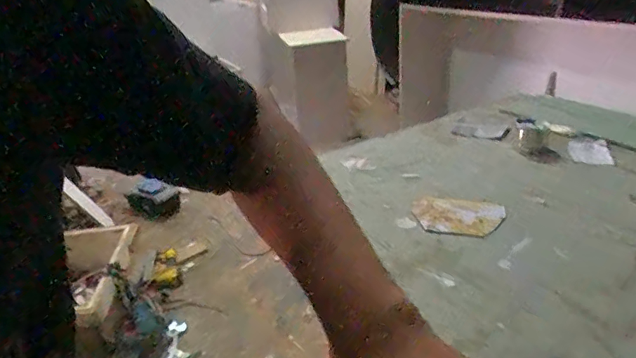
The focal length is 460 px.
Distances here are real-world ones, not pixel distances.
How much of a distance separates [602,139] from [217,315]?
1.48 meters

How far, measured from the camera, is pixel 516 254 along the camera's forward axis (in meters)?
0.73

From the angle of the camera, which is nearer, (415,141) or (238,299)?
(415,141)

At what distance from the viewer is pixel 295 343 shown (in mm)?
1654

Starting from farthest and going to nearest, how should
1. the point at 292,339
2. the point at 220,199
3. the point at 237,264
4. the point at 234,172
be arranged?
the point at 220,199
the point at 237,264
the point at 292,339
the point at 234,172

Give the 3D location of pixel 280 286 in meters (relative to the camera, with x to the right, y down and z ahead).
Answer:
(-0.154, 0.443, 1.906)

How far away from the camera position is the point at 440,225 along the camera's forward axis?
0.79m

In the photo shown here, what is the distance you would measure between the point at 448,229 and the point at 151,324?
138.4 centimetres

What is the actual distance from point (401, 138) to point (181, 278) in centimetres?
132.1

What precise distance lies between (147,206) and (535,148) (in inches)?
81.38

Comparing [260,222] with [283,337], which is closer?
[260,222]

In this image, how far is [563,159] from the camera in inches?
38.78

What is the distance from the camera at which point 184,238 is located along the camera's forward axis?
227.1cm

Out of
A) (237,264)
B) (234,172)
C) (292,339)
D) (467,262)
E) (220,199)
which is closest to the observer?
(234,172)

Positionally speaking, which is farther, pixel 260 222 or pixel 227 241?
pixel 227 241

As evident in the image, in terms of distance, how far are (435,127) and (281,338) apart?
3.237ft

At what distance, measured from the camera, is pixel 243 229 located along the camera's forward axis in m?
2.23

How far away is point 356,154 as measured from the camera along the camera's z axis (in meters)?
1.05

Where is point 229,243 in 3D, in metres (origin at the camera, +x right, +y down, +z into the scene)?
(-0.423, 0.306, 2.211)

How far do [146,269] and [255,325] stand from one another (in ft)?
2.13

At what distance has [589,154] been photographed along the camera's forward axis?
1032 mm

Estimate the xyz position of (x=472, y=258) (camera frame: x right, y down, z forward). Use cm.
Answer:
(23.7, 12.2, 71.3)

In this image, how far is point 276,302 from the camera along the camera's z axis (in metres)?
1.84
